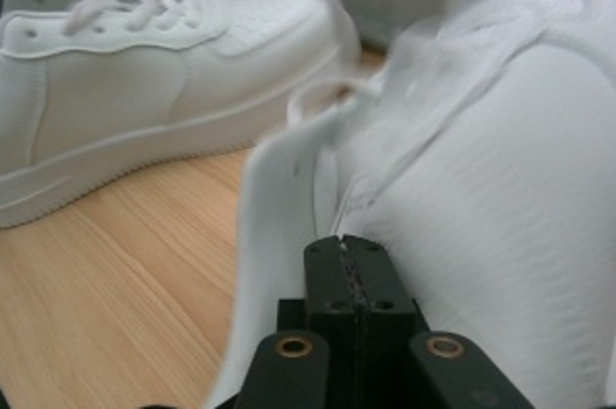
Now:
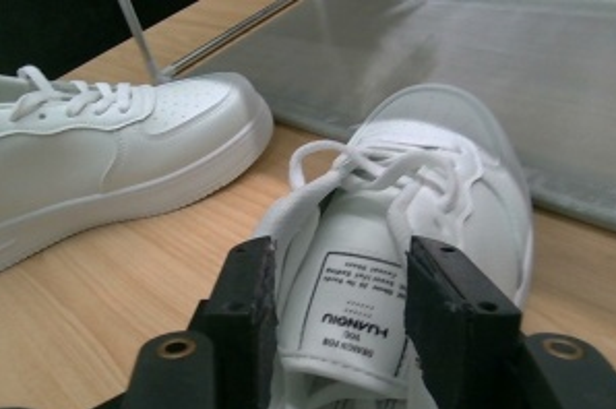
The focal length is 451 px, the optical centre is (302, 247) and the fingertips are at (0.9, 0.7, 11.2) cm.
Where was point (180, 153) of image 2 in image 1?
[258, 79]
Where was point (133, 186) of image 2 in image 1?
[202, 118]
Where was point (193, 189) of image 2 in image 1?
[269, 122]
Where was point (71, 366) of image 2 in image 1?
[142, 322]
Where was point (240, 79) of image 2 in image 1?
out of view
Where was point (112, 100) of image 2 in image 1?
[179, 12]
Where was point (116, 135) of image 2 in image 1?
[185, 55]
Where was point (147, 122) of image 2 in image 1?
[221, 41]
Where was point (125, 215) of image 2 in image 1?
[189, 151]
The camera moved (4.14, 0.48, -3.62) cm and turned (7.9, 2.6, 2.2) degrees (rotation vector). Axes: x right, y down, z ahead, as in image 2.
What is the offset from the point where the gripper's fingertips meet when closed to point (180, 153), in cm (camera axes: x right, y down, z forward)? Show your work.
Match in image 1: (258, 79)
Lens distortion: small
Corrected for the turn = (258, 79) rotated by (-7.9, -2.6, -2.2) degrees = (234, 148)
Shift in x = 234 - 180 = 54 px
Pixels from centre = 234 - 302 = -68 px
Depth = (focal length * move right - pixels from centre * move ahead) / shift = (451 * 4.14 - (-68) * (-3.62)) / 54 = (1867.14 - 246.16) / 54 = 1620.98 / 54 = 30.0 cm
Right of the camera = (x - centre x) * depth / focal length = (180 - 302) * 30.0 / 451 = -8.1 cm
Down from the camera = (y - centre y) * depth / focal length = (153 - 247) * 30.0 / 451 = -6.3 cm
From the fingertips = (right, down, depth) - fingertips = (-8.1, -6.3, 30.0) - (0.9, 0.7, 11.2) = (-9.0, -7.0, 18.8) cm
Would closing now pinch that exact spot? no
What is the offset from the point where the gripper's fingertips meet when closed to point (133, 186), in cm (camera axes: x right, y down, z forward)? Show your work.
Match in image 1: (202, 118)
Lens distortion: small
Corrected for the turn = (202, 118) rotated by (-7.9, -2.6, -2.2) degrees = (180, 186)
Shift in x = 180 - 133 = 47 px
Pixels from centre = 180 - 302 = -122 px
Depth = (focal length * move right - pixels from centre * move ahead) / shift = (451 * 4.14 - (-122) * (-3.62)) / 47 = (1867.14 - 441.64) / 47 = 1425.5 / 47 = 30.3 cm
Right of the camera = (x - centre x) * depth / focal length = (133 - 302) * 30.3 / 451 = -11.4 cm
Down from the camera = (y - centre y) * depth / focal length = (186 - 247) * 30.3 / 451 = -4.1 cm
From the fingertips = (right, down, depth) - fingertips = (-11.4, -4.1, 30.3) - (0.9, 0.7, 11.2) = (-12.3, -4.8, 19.1) cm
Would closing now pinch that exact spot? no
